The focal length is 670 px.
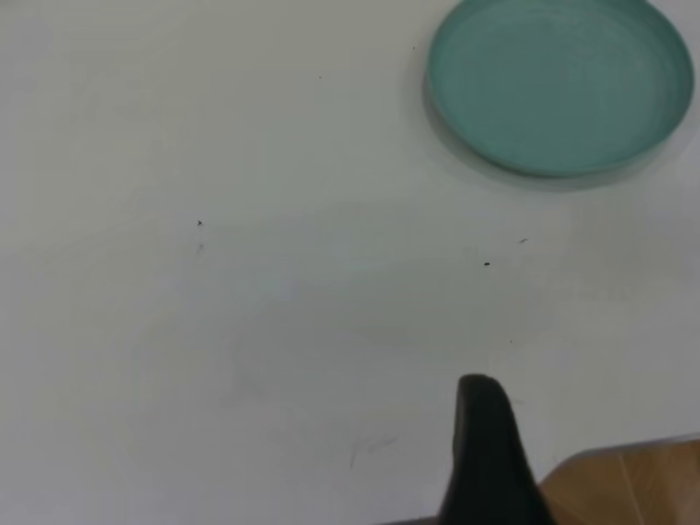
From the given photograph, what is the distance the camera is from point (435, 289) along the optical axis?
18.19 inches

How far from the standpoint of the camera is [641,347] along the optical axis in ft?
1.425

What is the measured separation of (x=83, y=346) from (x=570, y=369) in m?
0.325

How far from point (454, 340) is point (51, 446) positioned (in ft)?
0.879

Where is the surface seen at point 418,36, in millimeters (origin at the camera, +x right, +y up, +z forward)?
(51, 197, 565)

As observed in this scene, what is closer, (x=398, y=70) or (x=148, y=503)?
(x=148, y=503)

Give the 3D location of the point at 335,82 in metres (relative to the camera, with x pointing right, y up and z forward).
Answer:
(-0.018, 0.154, 0.550)

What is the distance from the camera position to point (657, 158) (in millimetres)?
496

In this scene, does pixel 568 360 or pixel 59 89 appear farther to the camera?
pixel 59 89

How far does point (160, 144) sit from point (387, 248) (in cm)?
20.4

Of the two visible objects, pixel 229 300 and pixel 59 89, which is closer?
pixel 229 300

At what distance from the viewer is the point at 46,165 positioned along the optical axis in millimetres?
531

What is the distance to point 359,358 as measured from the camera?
1.456 feet

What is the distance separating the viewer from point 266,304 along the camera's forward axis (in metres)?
0.465

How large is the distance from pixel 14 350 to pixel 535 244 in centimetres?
36.7

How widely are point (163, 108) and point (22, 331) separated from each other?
0.206 meters

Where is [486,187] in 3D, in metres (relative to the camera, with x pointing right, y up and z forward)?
(0.095, 0.061, 0.495)

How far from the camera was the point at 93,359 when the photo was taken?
45.7 cm

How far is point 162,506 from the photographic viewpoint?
411 millimetres

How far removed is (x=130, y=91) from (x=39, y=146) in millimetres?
84

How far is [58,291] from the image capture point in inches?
18.94
